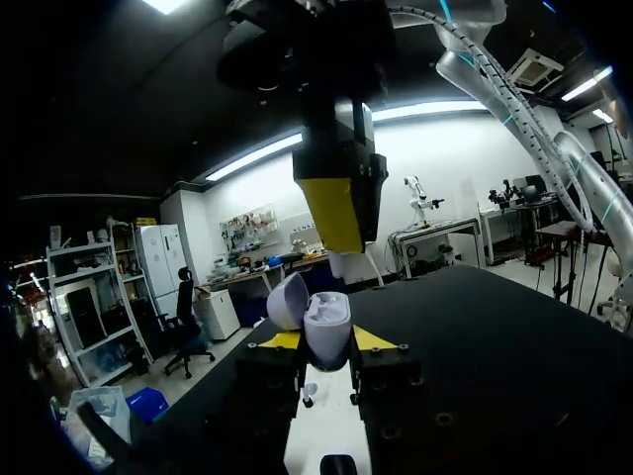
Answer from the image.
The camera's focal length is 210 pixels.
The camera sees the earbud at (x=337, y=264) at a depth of 4.6 inches.
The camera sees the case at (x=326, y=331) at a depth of 3.4 inches.
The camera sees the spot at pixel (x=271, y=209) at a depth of 127.1 inches.
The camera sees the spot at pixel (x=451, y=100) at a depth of 84.1 inches.
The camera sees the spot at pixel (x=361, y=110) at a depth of 3.6 inches.
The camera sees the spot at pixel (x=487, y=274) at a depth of 17.5 inches.
